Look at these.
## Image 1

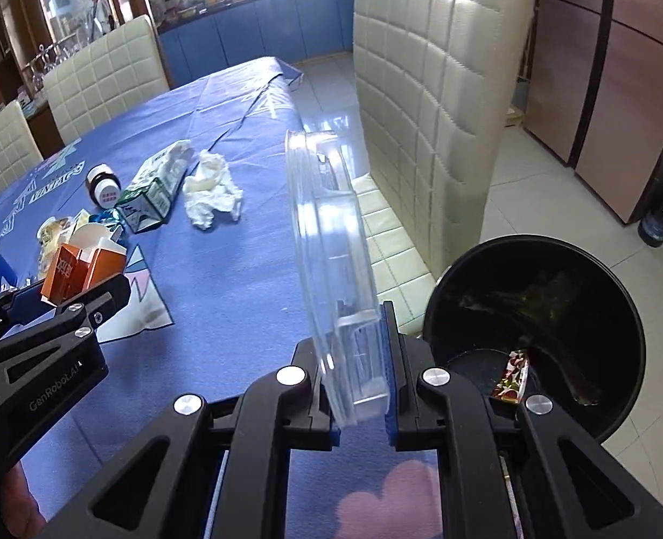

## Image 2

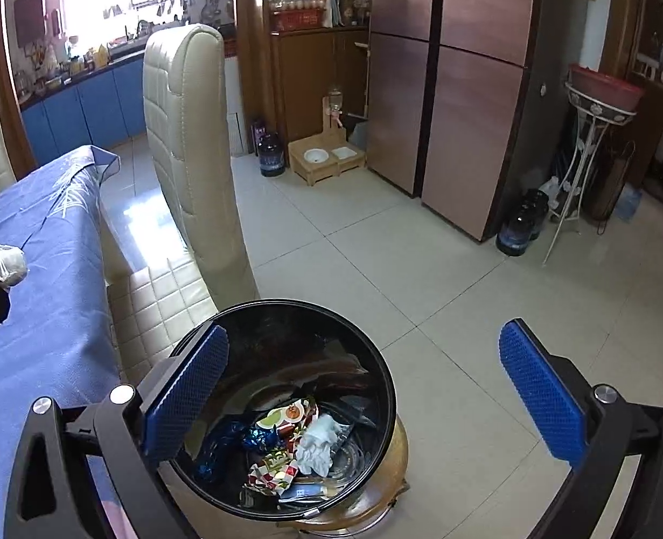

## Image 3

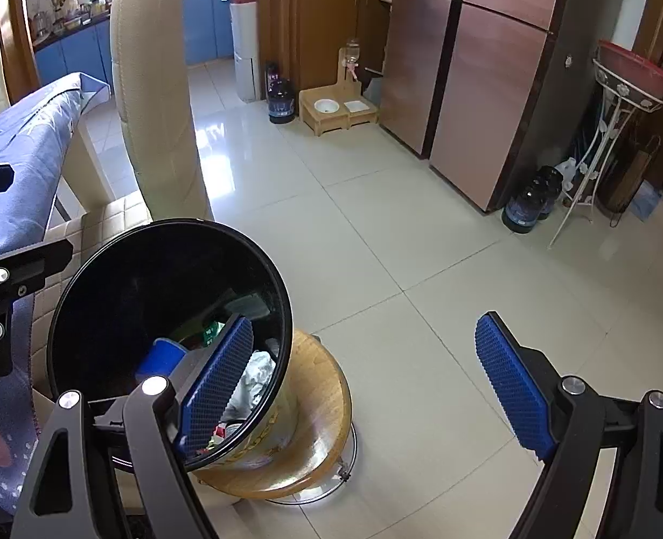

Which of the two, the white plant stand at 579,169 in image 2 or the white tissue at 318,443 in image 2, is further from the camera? the white plant stand
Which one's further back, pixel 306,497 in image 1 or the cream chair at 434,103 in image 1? the cream chair at 434,103 in image 1
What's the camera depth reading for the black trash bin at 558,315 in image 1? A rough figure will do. 13 in
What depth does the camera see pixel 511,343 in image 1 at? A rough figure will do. 17 in
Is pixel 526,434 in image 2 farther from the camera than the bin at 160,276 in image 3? yes
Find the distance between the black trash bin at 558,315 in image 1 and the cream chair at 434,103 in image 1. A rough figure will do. 12 in
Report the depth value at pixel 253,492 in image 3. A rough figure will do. 14 in
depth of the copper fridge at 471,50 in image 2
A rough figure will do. 36 in
